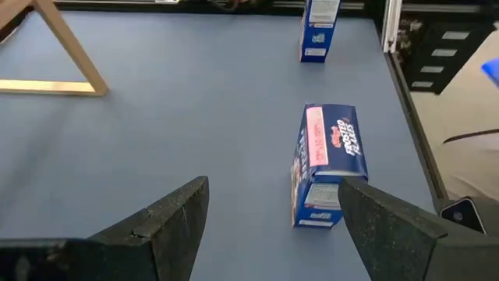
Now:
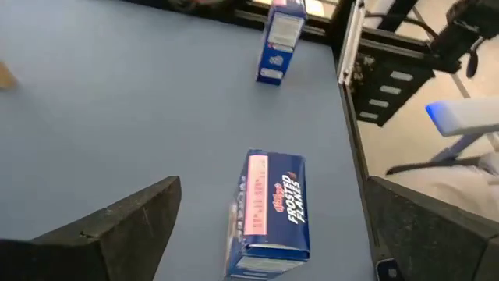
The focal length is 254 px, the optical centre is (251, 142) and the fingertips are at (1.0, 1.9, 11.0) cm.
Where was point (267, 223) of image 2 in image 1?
[327, 155]
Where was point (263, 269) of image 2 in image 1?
[329, 206]
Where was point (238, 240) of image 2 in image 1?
[304, 179]
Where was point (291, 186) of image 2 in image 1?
[346, 127]
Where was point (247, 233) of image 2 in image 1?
[312, 165]
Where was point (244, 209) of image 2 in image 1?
[307, 151]
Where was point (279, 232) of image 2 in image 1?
[339, 162]
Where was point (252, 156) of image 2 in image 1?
[308, 109]
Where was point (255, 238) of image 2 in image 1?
[319, 167]
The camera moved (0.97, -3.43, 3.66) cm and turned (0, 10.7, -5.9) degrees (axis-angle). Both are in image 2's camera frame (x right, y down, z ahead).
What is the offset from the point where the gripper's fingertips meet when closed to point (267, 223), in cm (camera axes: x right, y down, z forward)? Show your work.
Same point in image 1: (327, 155)
Lens distortion: small
Corrected for the turn = (327, 155) rotated by (0, -10.7, 5.9) degrees = (276, 160)
Parallax in y = 160 - 223 = -63 px
Pixels from centre = 160 - 142 = 18 px
Depth = (focal length * move down - pixels from centre * move ahead) / parallax = (254 * (-3.43) - 18 * 3.66) / (-63) = (-871.22 - 65.88) / (-63) = -937.1 / (-63) = 14.9 cm
Right of the camera = (x - centre x) * depth / focal length = (267 - 251) * 14.9 / 254 = 0.9 cm
Down from the camera = (y - centre y) * depth / focal length = (223 - 142) * 14.9 / 254 = 4.8 cm
From the fingertips = (right, down, depth) - fingertips = (0.9, 4.8, 14.9) - (1.0, 1.9, 11.0) = (-0.1, 2.9, 3.9) cm
Would closing now pinch that exact spot? no
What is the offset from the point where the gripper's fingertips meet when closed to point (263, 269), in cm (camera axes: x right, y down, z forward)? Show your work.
Same point in image 1: (329, 206)
Lens distortion: small
Corrected for the turn = (329, 206) rotated by (0, -10.7, 5.9) degrees = (273, 209)
Parallax in y = 209 - 269 = -60 px
Pixels from centre = 209 - 142 = 67 px
Depth = (focal length * move down - pixels from centre * move ahead) / parallax = (254 * (-3.43) - 67 * 3.66) / (-60) = (-871.22 - 245.22) / (-60) = -1116.44 / (-60) = 18.6 cm
Right of the camera = (x - centre x) * depth / focal length = (263 - 251) * 18.6 / 254 = 0.9 cm
Down from the camera = (y - centre y) * depth / focal length = (269 - 142) * 18.6 / 254 = 9.3 cm
From the fingertips = (right, down, depth) - fingertips = (0.9, 9.3, 18.6) - (1.0, 1.9, 11.0) = (-0.1, 7.4, 7.6) cm
Would closing now pinch that exact spot? no
